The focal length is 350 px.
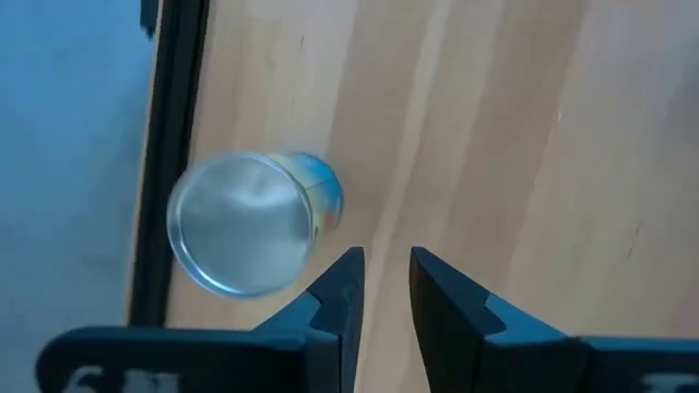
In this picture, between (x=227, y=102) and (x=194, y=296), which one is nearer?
(x=227, y=102)

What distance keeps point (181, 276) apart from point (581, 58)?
0.317 m

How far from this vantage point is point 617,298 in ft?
0.783

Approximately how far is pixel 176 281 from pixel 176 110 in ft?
0.423

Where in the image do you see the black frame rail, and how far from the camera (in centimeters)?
(169,142), 24.5 centimeters

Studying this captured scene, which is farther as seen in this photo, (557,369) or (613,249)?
(613,249)

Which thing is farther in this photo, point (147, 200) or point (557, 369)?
point (147, 200)

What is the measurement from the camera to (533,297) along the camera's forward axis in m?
0.245

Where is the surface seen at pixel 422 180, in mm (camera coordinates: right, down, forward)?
(48, -13, 242)

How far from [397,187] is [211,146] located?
136mm

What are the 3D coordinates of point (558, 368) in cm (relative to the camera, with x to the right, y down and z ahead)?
(2.3, 1.9, 3.9)

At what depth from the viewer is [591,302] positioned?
241mm

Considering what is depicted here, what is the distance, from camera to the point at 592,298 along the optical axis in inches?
9.47

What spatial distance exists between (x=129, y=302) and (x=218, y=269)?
15.4cm

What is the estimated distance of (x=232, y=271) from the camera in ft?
0.536

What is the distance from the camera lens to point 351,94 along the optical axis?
0.781ft

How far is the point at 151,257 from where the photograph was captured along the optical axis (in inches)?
10.21

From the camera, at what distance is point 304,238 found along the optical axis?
0.155m
